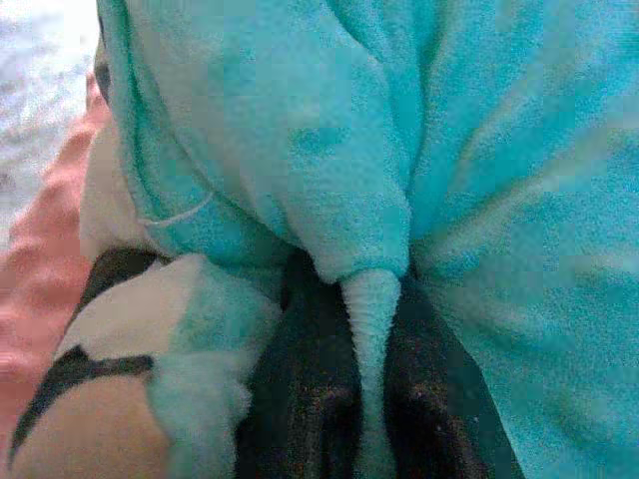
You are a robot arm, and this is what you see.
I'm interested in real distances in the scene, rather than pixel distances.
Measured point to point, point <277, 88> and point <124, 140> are 0.041m apart.
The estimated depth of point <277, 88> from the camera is 0.064m.
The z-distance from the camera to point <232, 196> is 0.080m.
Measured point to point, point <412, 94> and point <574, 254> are 0.044m apart.
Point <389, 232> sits 0.068m from the camera.
